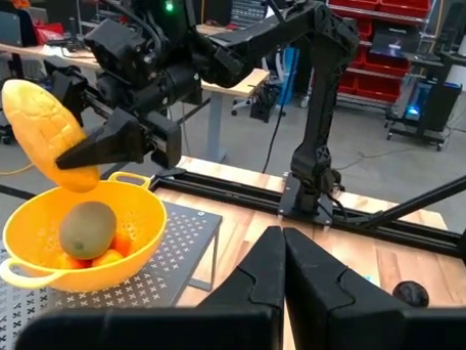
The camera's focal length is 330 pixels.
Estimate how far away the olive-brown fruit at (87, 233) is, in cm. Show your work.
Real span ≈ 5.8 cm
Opposite edges: (87, 202), (87, 259)
Apparent span = 259 - 202 = 57 px
Depth = focal length × real span / apparent span = 330 × 5.8 / 57 = 33.6 cm
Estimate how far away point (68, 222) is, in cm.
31.5
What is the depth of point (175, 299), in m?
0.353
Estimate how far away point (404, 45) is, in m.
3.807
